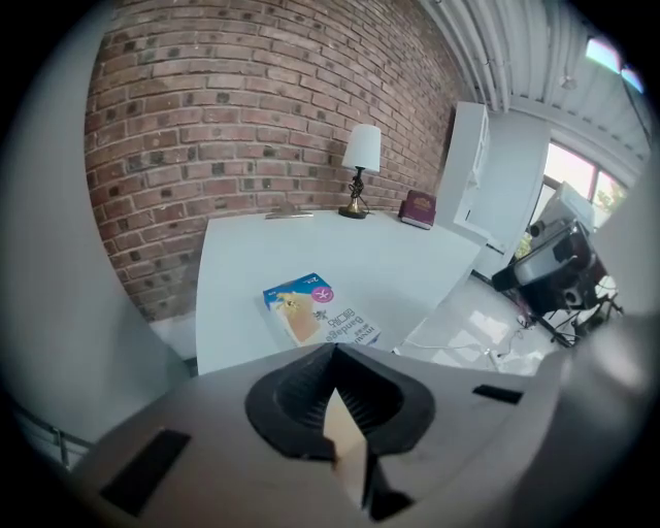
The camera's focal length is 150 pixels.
Prompt: How far off is the box at (316, 316) from whoever took this picture? Report lengths in centimetres.
Response: about 18.4 centimetres

Prompt: Could you work out the distance between the box at (316, 316) and the spot at (360, 164)? Report lengths in centimetres.
Response: about 57.4 centimetres

Prompt: Could you estimate how far the spot at (271, 160) is from the camera? Report lengths in centimetres.
Response: about 47.9 centimetres

Prompt: Please compute the straight-line distance between the spot at (271, 160) and the spot at (277, 236). Report lengths in centimetres.
Response: about 32.1 centimetres

Prompt: Tell me how far it is between the spot at (401, 366) and the spot at (218, 309). Report lengths in centimetres.
Response: about 22.5 centimetres

Prompt: how far behind the spot at (218, 309), depth-wise, is the spot at (360, 164)? Report lengths in centimetres.
Response: about 34.4 centimetres

Prompt: When you look at this photo, can you tell me which of the two, the spot at (277, 236) or the spot at (335, 277), is positioned farther away from the camera that took it?
Response: the spot at (277, 236)

